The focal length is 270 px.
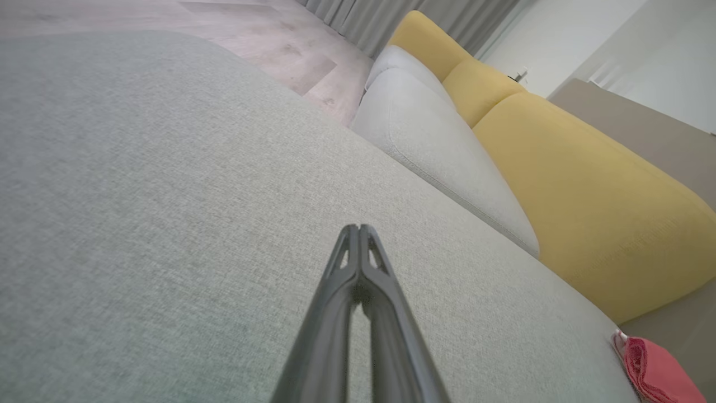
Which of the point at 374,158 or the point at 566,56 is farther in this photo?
the point at 566,56

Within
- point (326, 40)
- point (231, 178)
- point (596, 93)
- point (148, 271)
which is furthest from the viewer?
point (326, 40)

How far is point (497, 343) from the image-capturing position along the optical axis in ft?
0.785

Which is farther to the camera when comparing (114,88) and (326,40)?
(326,40)

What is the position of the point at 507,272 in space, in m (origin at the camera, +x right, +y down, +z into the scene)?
(0.194, 0.077, 0.349)

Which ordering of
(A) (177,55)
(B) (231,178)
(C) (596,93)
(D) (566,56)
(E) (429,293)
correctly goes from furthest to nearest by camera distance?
1. (D) (566,56)
2. (C) (596,93)
3. (A) (177,55)
4. (E) (429,293)
5. (B) (231,178)

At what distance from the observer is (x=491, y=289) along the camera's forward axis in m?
0.293

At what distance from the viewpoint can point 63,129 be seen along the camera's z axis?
152 millimetres

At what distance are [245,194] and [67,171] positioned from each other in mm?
93

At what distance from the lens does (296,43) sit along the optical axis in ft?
6.098

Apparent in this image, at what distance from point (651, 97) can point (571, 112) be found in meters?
0.385

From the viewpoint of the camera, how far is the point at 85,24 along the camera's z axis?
765mm

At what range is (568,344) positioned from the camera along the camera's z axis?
12.30 inches

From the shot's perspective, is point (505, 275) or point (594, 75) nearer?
point (505, 275)

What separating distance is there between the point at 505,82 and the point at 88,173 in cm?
188.8

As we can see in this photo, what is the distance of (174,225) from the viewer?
0.496 feet

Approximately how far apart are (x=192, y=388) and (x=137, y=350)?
1.11 inches

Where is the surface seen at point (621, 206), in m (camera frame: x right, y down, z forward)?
(0.665, -0.016, 0.661)

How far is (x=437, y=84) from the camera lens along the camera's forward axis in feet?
6.361

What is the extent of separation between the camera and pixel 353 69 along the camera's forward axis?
2303 mm

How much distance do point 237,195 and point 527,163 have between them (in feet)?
3.694

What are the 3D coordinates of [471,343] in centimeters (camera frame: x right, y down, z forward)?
(9.4, 10.7, 22.2)

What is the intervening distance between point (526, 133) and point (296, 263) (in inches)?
50.06
